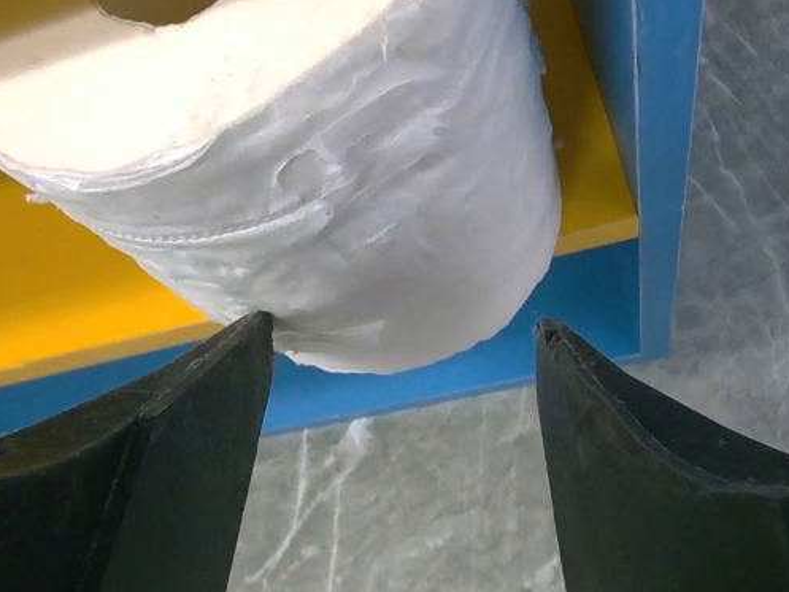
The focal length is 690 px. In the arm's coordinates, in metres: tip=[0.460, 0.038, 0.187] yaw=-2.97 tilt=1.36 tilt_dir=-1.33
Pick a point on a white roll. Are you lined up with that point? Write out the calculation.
White roll: pixel (289, 142)
Where the gripper would land if lowered vertically: (400, 332)
Gap right in the picture ≈ 0.004 m
Gap up in the picture ≈ 0.007 m
Picture right, in the arm's axes = (cos(yaw), sin(yaw)) = (cos(-2.97), sin(-2.97)) = (-0.985, -0.171)
Picture up, in the arm's axes = (-sin(yaw), cos(yaw)) = (0.171, -0.985)
Move = gap right × picture right + gap up × picture up = 0.004 × (-0.985, -0.171) + 0.007 × (0.171, -0.985) = (-0.003, -0.008) m
New position = tip + move = (0.460, 0.038) + (-0.003, -0.008) = (0.457, 0.030) m
Distance to move = √((-0.003)² + (-0.008)²) = 0.009 m
Lined up (within 0.02 m)? 0.009 < 0.02, so yes
